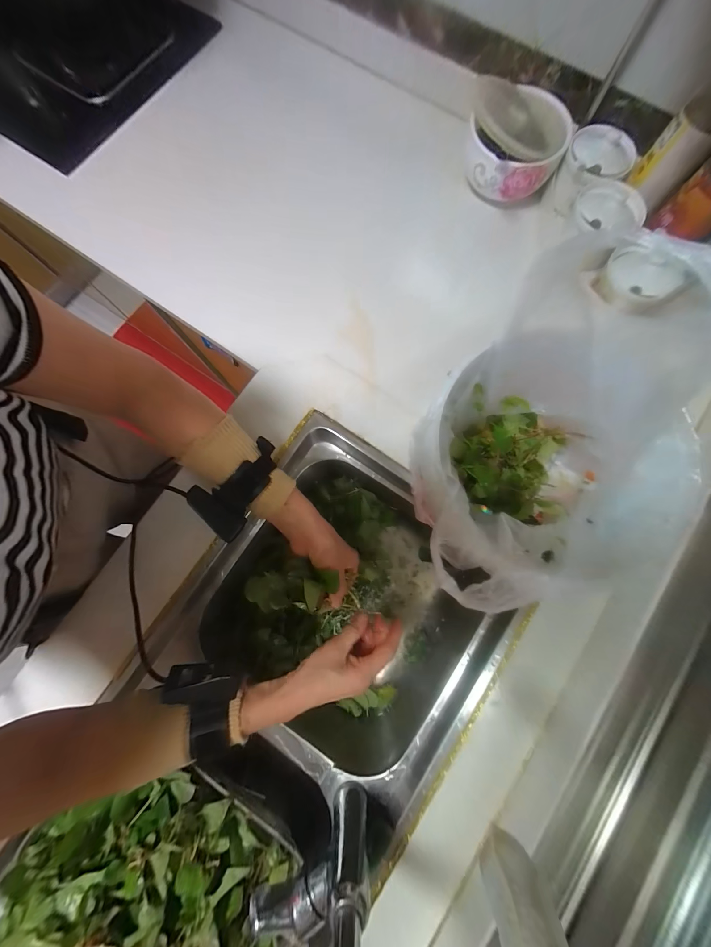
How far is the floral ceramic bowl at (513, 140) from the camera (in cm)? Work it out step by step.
Opposite edges: (502, 79), (502, 205)
Real size ≈ 19.8 cm
Size in pixels = 205 - 79 = 126 px
Focal length ≈ 310 px
Distance from the camera = focal length × real size / size in pixels = 310 × 19.8 / 126 = 48.7 cm
